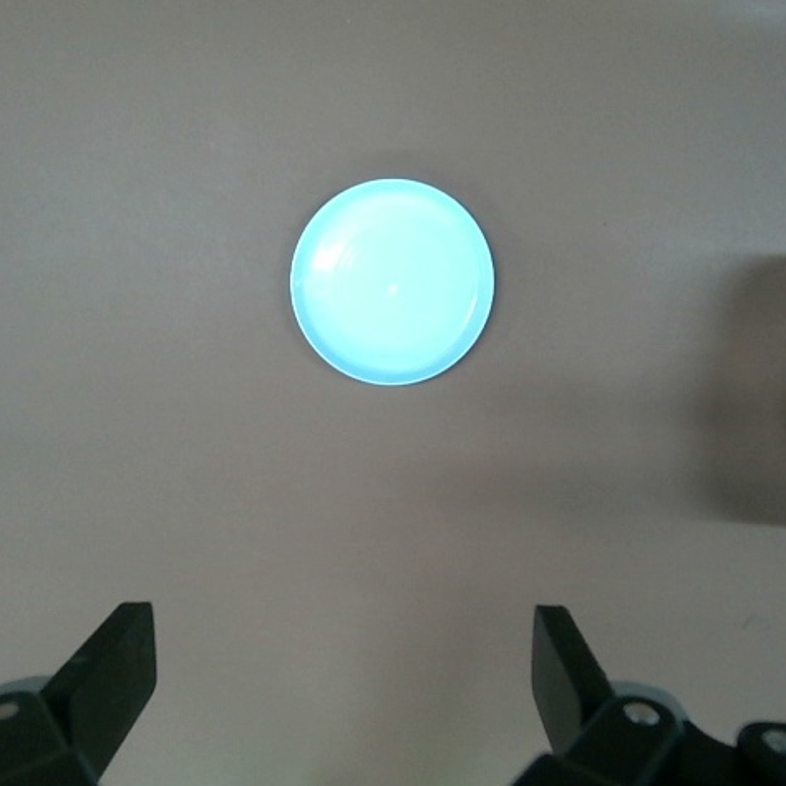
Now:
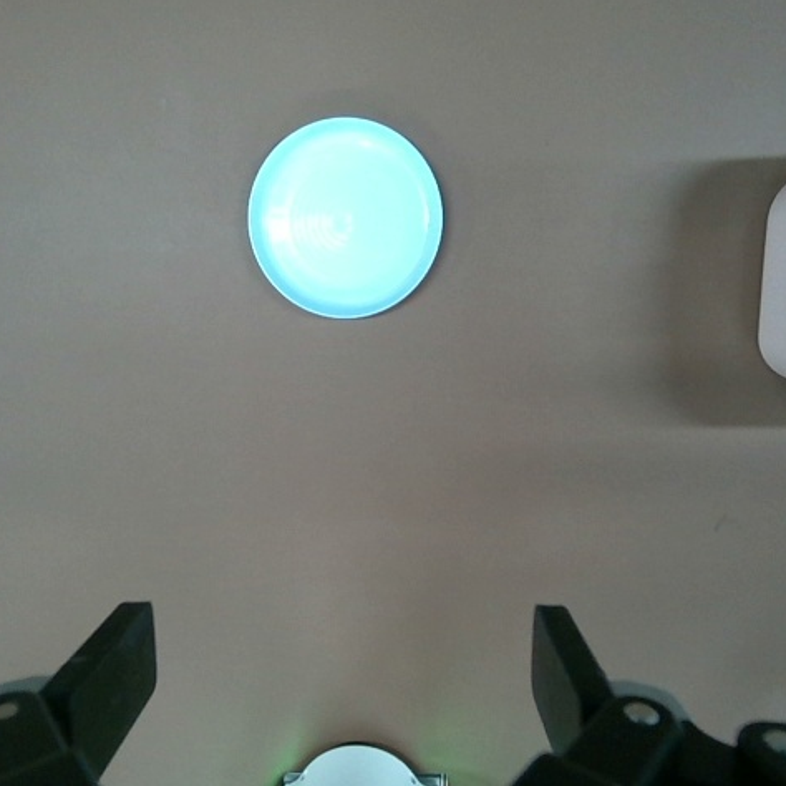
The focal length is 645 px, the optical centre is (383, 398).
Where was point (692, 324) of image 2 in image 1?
[736, 418]
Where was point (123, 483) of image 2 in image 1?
[131, 533]
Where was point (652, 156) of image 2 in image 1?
[710, 246]
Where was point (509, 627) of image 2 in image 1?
[523, 713]
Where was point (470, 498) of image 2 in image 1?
[494, 577]
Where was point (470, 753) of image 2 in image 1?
out of view
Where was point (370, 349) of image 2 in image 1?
[405, 416]
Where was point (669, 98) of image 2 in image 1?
[731, 190]
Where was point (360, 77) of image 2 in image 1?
[420, 139]
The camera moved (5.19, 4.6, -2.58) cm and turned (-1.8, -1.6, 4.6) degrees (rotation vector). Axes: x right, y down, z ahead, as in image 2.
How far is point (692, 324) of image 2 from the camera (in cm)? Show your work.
Match in image 1: (736, 418)
Lens distortion: small
With the camera's turn undone = (736, 418) rotated by (1.8, 1.6, -4.6) degrees = (759, 368)
Disparity in x = 759 - 692 = 67 px
Pixels from centre = 759 - 383 = 376 px
Depth = (focal length * move right - pixels from centre * move ahead) / disparity = (645 * 5.19 - 376 * (-2.58)) / 67 = (3347.55 - (-970.08)) / 67 = 4317.63 / 67 = 64.4 cm
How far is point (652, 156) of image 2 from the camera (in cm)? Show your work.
Match in image 1: (710, 246)
Lens distortion: small
With the camera's turn undone = (710, 246) rotated by (1.8, 1.6, -4.6) degrees = (721, 195)
Disparity in x = 721 - 652 = 69 px
Pixels from centre = 721 - 383 = 338 px
Depth = (focal length * move right - pixels from centre * move ahead) / disparity = (645 * 5.19 - 338 * (-2.58)) / 69 = (3347.55 - (-872.04)) / 69 = 4219.59 / 69 = 61.2 cm
